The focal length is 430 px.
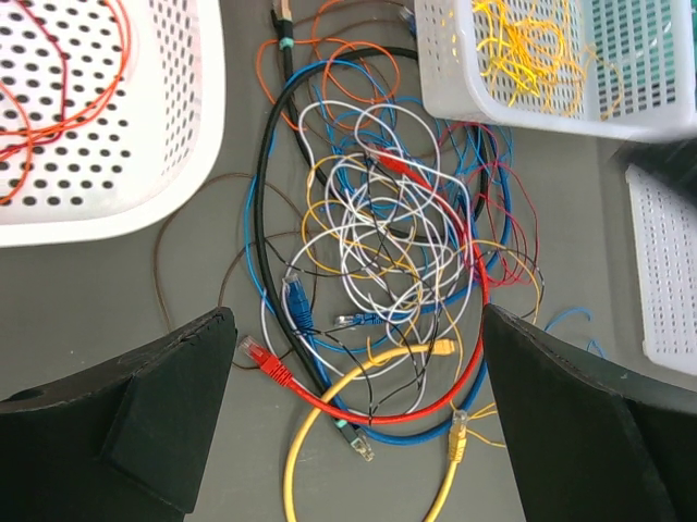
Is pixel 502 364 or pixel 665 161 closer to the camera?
pixel 502 364

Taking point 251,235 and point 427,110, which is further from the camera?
point 427,110

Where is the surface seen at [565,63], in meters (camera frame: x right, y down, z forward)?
(0.264, -0.247, 0.525)

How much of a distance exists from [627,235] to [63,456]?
2.193ft

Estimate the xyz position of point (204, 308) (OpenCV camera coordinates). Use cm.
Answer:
(-10.5, 3.3, 29.8)

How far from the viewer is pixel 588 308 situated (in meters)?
0.514

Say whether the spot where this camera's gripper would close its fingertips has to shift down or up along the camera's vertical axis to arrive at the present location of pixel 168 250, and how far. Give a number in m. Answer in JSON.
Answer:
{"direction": "up", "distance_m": 0.027}

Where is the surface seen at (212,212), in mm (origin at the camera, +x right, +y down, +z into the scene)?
(-103, -36, 310)

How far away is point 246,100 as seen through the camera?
33.4 centimetres

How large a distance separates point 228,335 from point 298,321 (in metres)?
0.182

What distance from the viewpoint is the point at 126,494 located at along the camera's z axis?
0.081 m

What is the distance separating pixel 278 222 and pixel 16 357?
0.604 feet

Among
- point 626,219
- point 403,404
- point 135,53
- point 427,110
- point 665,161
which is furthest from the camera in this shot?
point 626,219

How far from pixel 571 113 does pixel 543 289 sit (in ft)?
0.751

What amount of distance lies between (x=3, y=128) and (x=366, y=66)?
281mm

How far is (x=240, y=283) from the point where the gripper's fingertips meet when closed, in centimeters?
18.4

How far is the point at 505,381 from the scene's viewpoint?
4.87 inches

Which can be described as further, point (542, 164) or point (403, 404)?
point (542, 164)

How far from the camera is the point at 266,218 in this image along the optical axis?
0.330m

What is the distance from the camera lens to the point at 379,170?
0.381 metres

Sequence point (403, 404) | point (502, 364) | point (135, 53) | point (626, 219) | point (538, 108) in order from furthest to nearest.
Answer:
point (626, 219)
point (538, 108)
point (403, 404)
point (135, 53)
point (502, 364)

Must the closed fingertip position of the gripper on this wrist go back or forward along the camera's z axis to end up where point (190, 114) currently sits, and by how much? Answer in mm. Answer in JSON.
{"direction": "forward", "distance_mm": 98}

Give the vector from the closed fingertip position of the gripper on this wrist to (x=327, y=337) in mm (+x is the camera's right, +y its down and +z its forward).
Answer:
(-22, 41, 189)

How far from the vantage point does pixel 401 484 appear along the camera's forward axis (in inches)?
13.99

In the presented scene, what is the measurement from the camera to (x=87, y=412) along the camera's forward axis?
70mm

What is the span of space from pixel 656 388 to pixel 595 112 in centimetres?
57.2

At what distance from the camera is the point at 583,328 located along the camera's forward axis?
504 mm
